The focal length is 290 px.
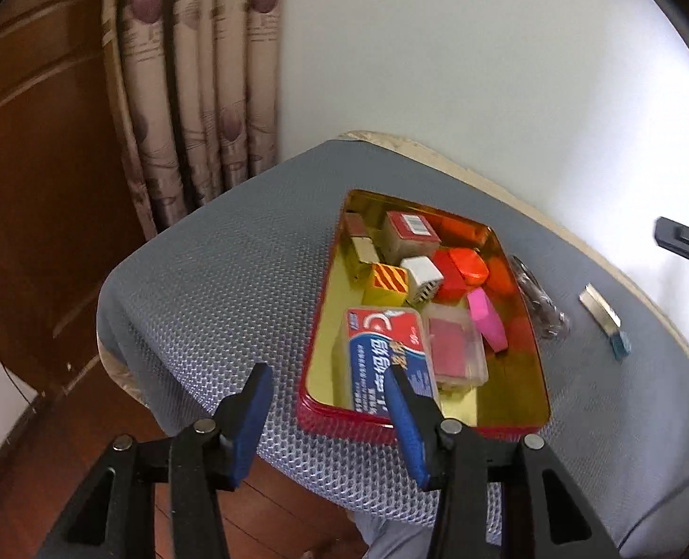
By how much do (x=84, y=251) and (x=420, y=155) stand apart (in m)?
0.906

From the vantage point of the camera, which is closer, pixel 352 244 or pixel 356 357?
pixel 356 357

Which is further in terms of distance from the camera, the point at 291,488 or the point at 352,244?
the point at 291,488

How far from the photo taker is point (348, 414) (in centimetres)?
15.8

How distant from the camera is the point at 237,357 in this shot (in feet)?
0.755

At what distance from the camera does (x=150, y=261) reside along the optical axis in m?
0.284

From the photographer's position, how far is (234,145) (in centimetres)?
66.8

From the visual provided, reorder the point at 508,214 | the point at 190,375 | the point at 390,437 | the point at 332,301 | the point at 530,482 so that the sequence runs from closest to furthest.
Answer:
the point at 530,482, the point at 390,437, the point at 190,375, the point at 332,301, the point at 508,214

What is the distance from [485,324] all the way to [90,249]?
3.005 ft

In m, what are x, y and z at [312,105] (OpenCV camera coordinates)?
(-0.079, -0.462, 0.669)

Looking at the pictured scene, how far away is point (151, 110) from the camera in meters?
0.441

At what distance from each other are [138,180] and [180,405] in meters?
0.491

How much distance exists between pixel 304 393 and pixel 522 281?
31.9 cm

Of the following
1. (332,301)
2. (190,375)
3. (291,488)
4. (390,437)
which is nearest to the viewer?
(390,437)

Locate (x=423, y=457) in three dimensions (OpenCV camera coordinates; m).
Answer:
(0.022, 0.048, 0.066)

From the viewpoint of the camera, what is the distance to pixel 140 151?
1.589 feet

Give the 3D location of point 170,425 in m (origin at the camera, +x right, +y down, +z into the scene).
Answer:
(-0.283, 0.239, 0.368)

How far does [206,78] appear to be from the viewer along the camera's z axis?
1.658 ft

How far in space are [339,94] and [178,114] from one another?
39.3 centimetres

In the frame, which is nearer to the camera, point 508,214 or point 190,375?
point 190,375

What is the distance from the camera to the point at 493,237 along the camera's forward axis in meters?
0.326

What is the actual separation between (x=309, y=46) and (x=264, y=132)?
275mm

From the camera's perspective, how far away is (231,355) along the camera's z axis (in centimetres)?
23.1
